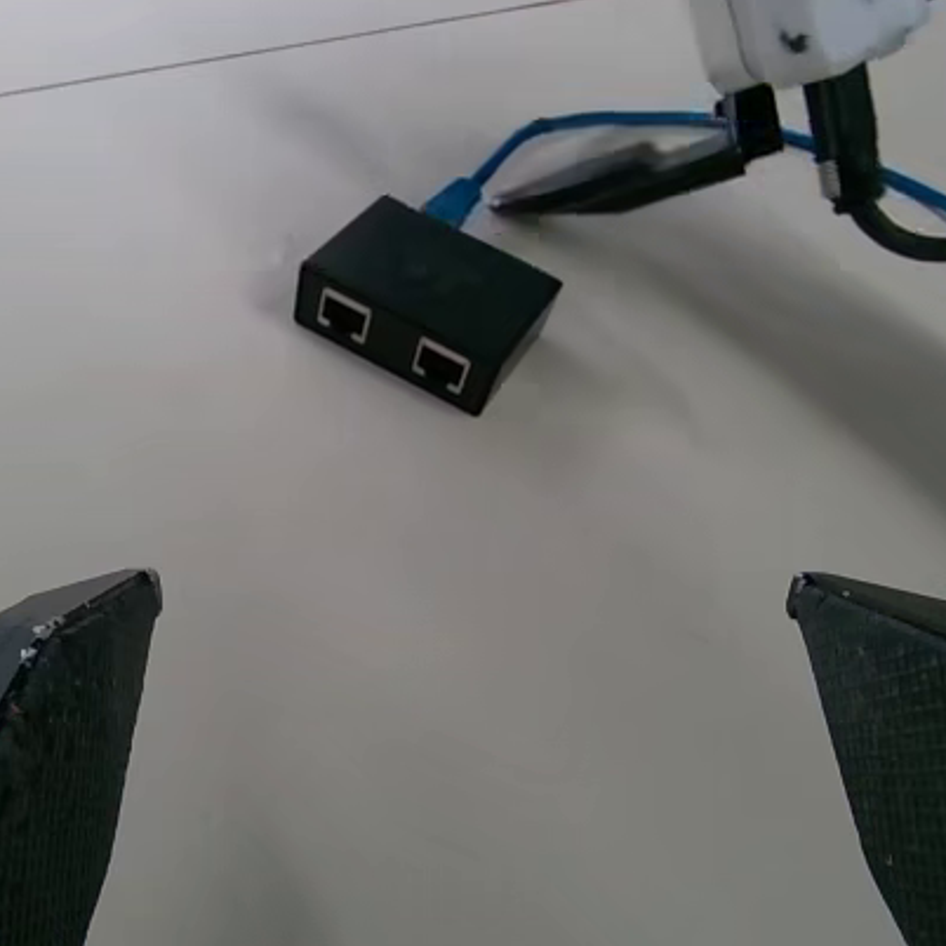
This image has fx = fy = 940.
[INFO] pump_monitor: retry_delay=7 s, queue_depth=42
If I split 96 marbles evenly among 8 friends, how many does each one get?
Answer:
Each friend gets 12 marbles.
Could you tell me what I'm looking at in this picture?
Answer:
A black box with two open network sockets sits on a pale surface with a blue cable at its back, while a second gripper reaches in beside it and dark gripper jaws frame the view.
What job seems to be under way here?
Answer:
Handling a network cable connection
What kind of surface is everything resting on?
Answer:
It's a plain, smooth, pale grey or white surface.
the small black box at (424, 304), width
(in mm) Leave out the unit.
Answer:
55
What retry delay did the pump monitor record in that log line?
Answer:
The recorded retry delay was 7 s.
